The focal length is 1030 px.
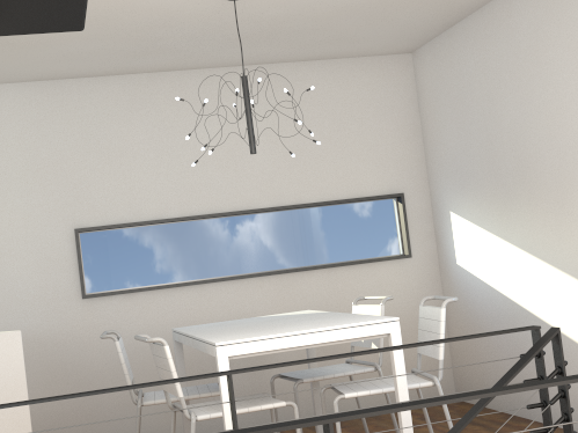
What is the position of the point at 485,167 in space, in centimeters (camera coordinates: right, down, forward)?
(108, -27, 561)

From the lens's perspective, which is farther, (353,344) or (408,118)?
(408,118)

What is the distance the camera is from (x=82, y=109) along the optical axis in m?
6.02

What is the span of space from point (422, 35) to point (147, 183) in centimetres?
183

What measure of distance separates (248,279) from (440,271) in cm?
122

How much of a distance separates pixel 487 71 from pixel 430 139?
0.96 m

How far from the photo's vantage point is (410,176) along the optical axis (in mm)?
6442

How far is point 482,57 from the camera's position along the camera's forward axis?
5.50 m

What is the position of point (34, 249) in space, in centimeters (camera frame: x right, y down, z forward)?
(-146, 19, 590)

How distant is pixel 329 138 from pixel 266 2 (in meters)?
1.66

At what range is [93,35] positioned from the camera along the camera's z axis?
16.5 ft

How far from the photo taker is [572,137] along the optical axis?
4.66m

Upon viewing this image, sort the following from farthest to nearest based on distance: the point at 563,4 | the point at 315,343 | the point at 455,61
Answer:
the point at 455,61 → the point at 563,4 → the point at 315,343

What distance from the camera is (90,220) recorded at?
5984mm

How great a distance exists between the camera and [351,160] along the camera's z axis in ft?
20.9

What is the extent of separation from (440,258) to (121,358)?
2540mm

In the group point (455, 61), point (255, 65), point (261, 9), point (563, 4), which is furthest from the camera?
point (255, 65)

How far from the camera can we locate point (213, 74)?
621cm

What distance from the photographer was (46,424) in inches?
230

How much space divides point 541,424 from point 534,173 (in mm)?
1294

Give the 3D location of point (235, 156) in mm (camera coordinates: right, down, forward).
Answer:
(-321, -360, 6200)

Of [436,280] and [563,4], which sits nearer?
[563,4]

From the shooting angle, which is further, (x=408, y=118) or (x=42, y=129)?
(x=408, y=118)
